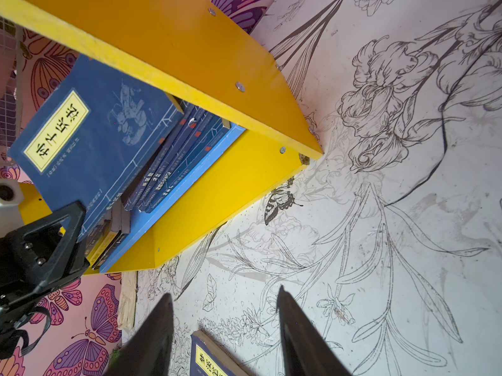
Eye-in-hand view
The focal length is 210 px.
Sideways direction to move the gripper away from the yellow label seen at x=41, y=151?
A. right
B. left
A
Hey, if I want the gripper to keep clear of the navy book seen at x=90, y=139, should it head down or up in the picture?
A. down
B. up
A
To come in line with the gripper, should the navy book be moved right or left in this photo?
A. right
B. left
A
